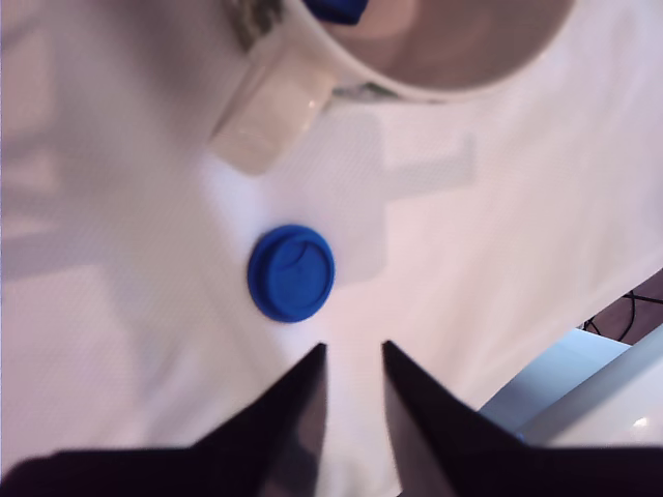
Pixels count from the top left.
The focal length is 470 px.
**Range to the spot at (625, 47)?
(a) 27.0 centimetres (b) 42.8 centimetres (c) 68.0 centimetres**
a

**What's the range from the camera to the capsule at pixel (291, 272)?
(a) 5.6 centimetres (b) 10.8 centimetres (c) 21.1 centimetres**
c

**I wonder if the spot at (142, 148) is further away from the camera than the spot at (551, 284).
(a) No (b) Yes**
a

